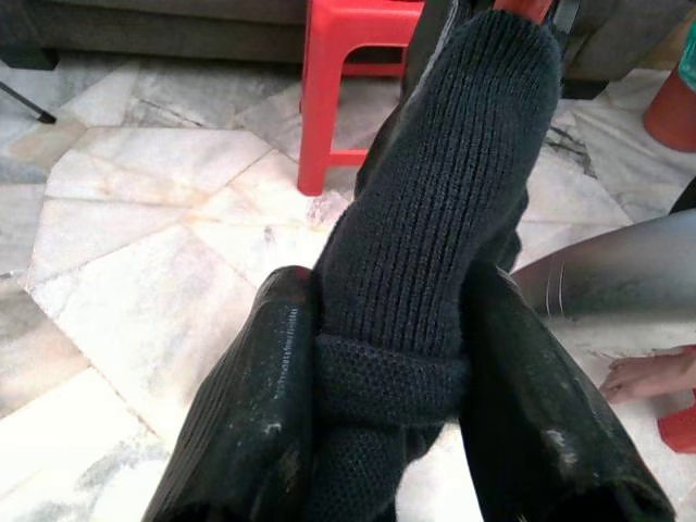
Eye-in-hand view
How far from the camera would you say pixel x=487, y=34 is?
Around 7.6cm.
How far from the camera would you say pixel x=209, y=179 is?
Around 105.6cm.
How far from the camera would you say pixel x=114, y=238 is?
Around 95.7cm.
How far from the camera would you say pixel x=301, y=386 is?
Around 6.3cm.
How far from the camera would you say pixel x=97, y=462 is?
Around 74.5cm.
